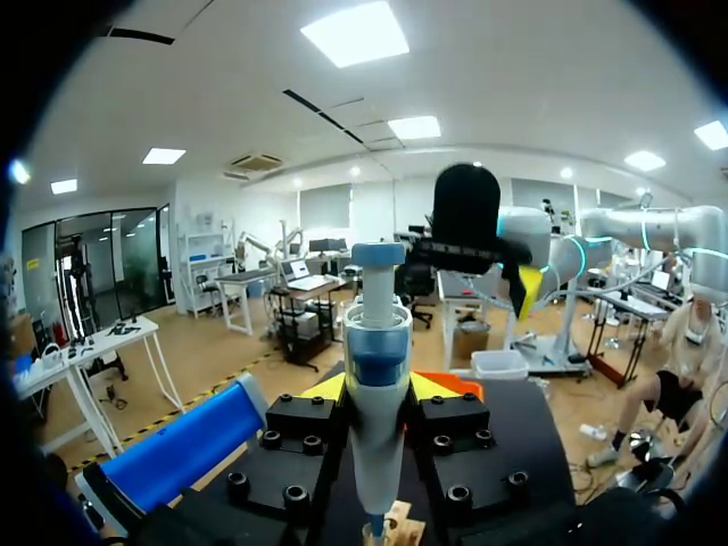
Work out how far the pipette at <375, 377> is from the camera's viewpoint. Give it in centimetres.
Roughly 11.0 centimetres.

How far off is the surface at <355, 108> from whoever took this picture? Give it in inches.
About 82.5 inches.

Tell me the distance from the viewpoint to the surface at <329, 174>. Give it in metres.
Maybe 4.536 metres.

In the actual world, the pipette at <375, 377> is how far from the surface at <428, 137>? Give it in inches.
They're about 142.0 inches apart.

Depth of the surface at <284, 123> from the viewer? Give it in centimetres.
About 224.8 centimetres.

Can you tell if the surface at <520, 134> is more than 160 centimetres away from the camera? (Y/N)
Y.

